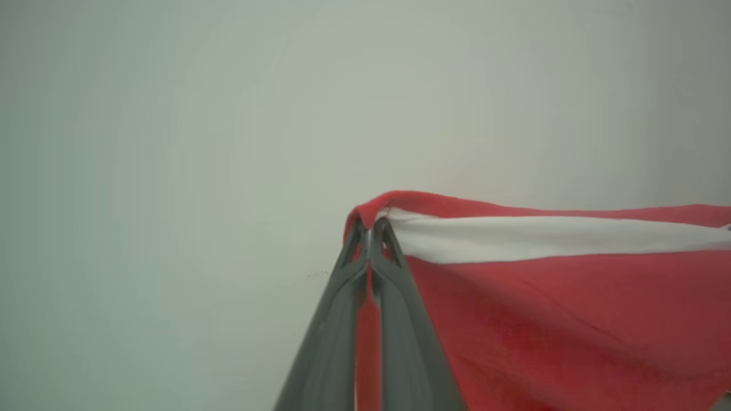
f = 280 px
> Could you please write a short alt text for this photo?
A gripper holds the edge of a piece of fabric against a plain, pale background.
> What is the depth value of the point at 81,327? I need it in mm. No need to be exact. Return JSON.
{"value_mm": 284}
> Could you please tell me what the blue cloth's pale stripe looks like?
The cloth is actually red rather than blue, and its stripe is a plain white band.
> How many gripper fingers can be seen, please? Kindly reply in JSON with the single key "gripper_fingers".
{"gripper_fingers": 2}
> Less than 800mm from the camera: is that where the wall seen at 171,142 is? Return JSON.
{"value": true}
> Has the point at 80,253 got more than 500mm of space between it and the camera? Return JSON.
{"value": false}
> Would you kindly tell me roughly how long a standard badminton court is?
A standard badminton court is 13.4 metres long.
